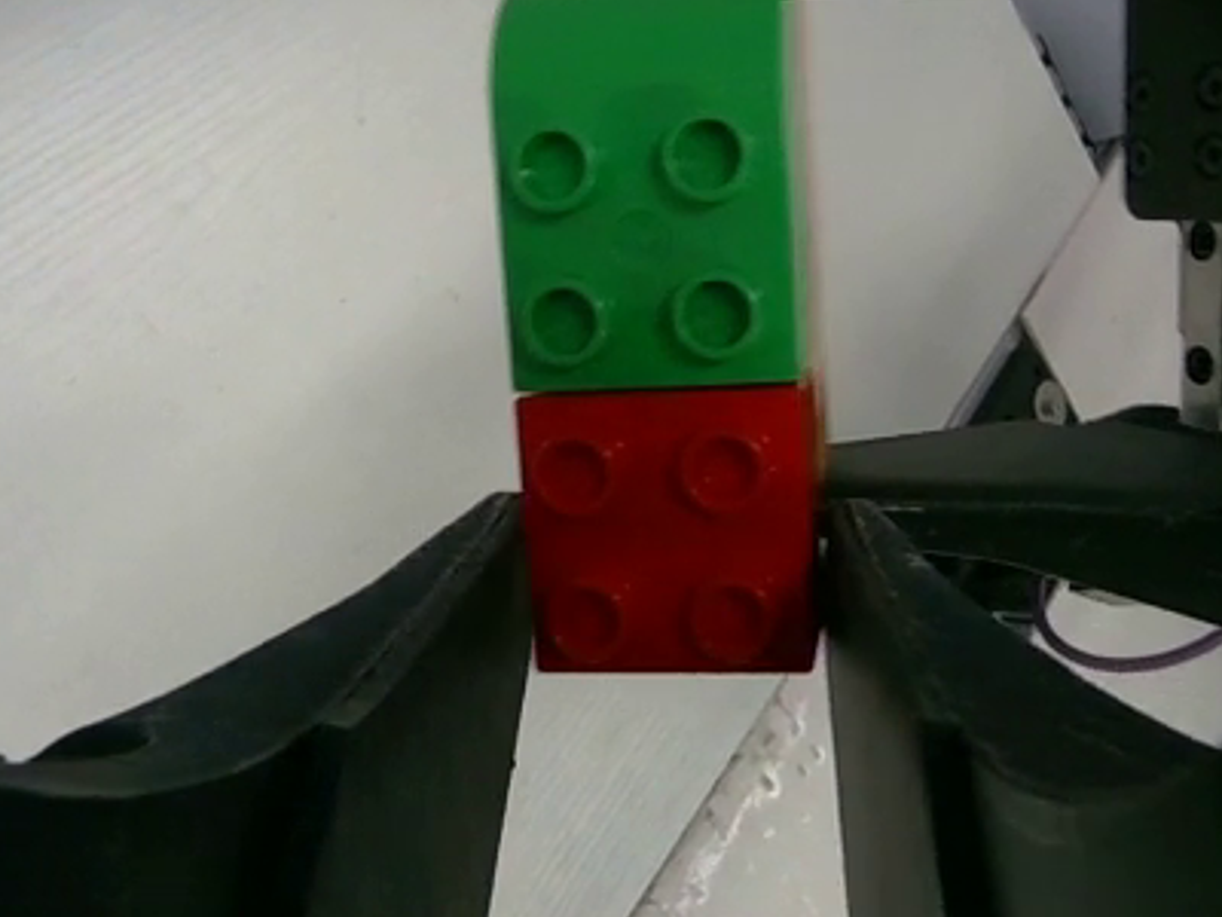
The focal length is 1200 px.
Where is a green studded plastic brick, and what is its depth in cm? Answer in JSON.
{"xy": [643, 84], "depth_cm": 12.1}
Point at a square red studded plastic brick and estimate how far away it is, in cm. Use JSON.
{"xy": [670, 502], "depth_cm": 12.8}
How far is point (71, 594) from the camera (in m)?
0.336
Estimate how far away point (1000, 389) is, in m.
0.632
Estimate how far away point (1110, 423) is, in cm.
18.8
